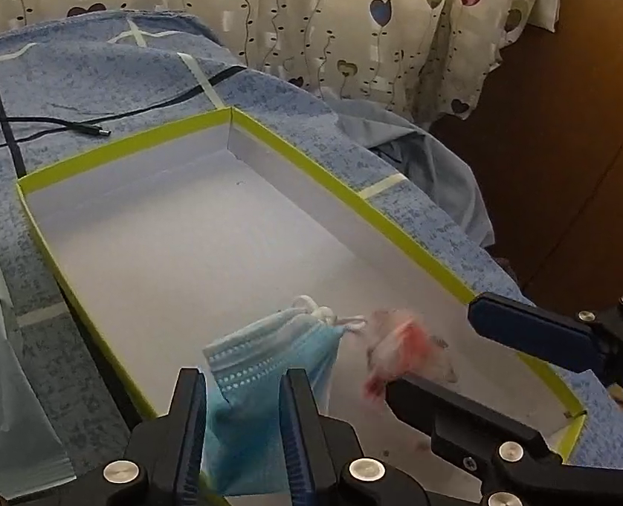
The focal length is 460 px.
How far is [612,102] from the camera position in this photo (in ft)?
2.26

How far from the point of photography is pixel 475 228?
70.7cm

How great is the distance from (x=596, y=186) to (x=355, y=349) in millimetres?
795

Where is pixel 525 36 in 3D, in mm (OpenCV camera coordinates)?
(445, -428, 770)

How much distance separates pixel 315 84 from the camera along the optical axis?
787mm

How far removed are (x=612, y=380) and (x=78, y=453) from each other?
21.0 cm

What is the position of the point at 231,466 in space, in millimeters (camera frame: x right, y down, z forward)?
(-21, 59, 116)

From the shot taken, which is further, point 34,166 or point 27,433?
point 34,166

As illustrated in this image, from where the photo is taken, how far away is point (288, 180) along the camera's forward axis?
0.929 feet

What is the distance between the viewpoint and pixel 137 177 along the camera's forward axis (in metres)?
0.26

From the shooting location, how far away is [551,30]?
0.73 meters

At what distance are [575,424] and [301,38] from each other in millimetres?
683

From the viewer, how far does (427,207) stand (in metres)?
0.31

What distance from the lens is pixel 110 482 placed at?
6.7 cm

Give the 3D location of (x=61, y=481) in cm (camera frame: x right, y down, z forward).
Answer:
(-8.1, 7.7, 12.2)

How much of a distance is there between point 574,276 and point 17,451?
3.273 feet

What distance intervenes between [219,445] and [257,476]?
0.063 ft

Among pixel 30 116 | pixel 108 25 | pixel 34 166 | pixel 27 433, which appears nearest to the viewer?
pixel 27 433

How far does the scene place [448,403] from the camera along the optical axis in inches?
5.02

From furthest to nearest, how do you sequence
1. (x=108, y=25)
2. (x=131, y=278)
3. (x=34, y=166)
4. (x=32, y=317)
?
(x=108, y=25) → (x=34, y=166) → (x=131, y=278) → (x=32, y=317)

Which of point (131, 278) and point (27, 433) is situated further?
point (131, 278)

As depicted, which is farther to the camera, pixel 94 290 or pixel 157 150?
pixel 157 150

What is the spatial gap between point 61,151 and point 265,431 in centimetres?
24.9
